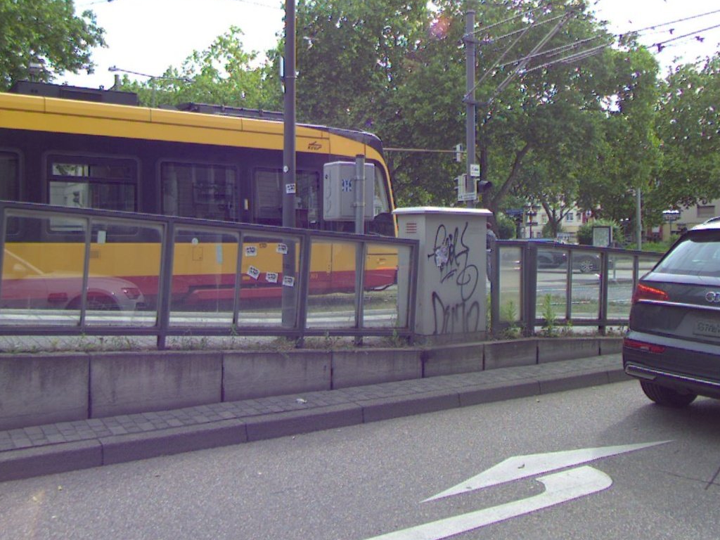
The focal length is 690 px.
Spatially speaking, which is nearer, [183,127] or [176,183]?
[183,127]

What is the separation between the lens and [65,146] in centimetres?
989

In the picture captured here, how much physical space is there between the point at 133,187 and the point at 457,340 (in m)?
6.15

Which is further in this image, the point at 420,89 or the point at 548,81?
the point at 548,81

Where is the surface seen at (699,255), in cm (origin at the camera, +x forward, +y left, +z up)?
(541, -245, 11)

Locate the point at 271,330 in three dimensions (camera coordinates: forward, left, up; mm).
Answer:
(5701, 742, -484)

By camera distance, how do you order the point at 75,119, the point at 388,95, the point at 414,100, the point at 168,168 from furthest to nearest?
the point at 388,95 > the point at 414,100 > the point at 168,168 > the point at 75,119

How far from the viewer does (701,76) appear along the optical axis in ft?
264

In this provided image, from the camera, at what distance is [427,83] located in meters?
42.8

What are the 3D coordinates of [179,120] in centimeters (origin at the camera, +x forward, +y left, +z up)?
(1108, 299, 237)

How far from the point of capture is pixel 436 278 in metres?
6.68

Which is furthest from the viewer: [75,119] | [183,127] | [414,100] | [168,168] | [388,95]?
[388,95]

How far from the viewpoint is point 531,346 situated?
7258 mm

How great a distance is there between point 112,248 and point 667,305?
781 cm

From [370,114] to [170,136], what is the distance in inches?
1390

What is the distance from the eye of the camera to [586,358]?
7266mm

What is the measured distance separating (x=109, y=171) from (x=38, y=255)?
335 cm

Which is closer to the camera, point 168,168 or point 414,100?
point 168,168

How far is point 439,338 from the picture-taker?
661 cm

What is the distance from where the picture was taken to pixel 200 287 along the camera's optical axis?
11.4 m

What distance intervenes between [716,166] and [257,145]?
228 ft

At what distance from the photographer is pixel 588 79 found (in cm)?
4833

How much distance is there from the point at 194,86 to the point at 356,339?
52.1 m
